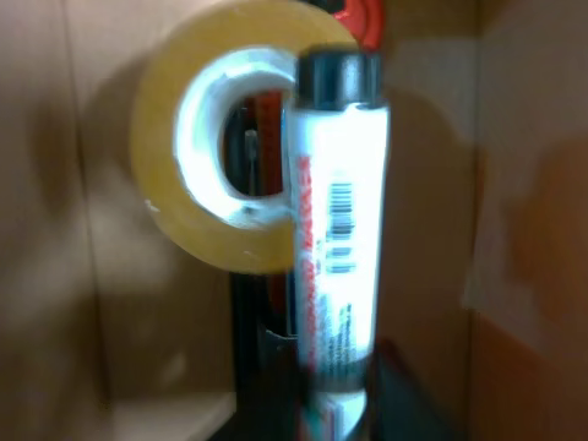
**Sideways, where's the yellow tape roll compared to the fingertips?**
left: 0.010 metres

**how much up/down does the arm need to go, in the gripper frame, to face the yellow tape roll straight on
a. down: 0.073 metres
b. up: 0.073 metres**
b

